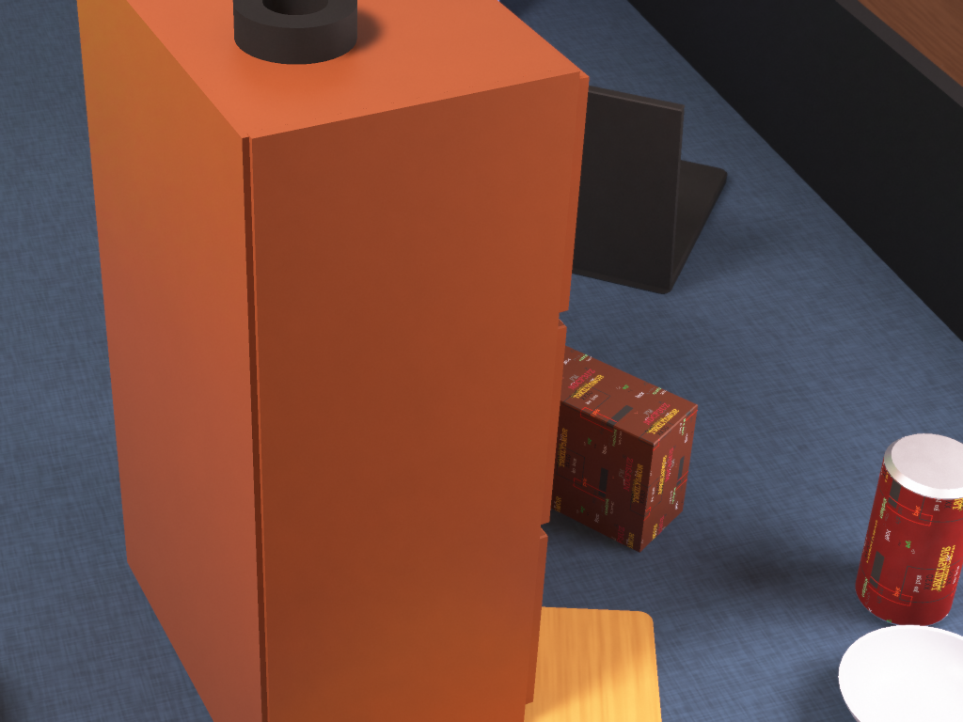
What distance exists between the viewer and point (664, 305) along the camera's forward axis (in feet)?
5.067

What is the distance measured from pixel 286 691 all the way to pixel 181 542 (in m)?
0.130

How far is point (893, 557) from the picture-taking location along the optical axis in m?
1.206

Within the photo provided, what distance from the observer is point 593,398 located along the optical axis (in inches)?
49.97

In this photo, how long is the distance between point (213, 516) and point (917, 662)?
48.4cm

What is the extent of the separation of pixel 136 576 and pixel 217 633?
0.594 feet

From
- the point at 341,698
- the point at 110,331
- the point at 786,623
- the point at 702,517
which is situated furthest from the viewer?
the point at 702,517

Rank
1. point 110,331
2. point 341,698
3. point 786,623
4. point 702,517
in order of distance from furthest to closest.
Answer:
1. point 702,517
2. point 786,623
3. point 110,331
4. point 341,698

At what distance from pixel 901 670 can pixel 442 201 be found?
51.1 cm

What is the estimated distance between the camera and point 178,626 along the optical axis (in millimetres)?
1161

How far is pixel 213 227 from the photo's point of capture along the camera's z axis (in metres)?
0.883

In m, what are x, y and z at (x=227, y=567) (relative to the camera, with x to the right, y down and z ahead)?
(-0.142, 0.115, 1.017)

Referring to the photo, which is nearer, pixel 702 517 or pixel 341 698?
pixel 341 698

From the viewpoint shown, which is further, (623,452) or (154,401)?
(623,452)

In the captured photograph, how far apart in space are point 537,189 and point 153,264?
0.229m

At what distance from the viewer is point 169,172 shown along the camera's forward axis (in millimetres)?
928

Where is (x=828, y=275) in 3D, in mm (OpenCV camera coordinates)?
(303, -74, 1594)

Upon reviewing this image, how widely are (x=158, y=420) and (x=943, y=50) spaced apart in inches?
111.50

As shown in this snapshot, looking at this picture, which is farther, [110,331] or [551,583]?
[551,583]

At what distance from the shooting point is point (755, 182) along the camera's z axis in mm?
1720

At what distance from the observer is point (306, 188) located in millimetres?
841

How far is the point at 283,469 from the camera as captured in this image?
3.050 ft

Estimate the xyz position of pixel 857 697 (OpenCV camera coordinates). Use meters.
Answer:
(0.240, 0.215, 1.168)
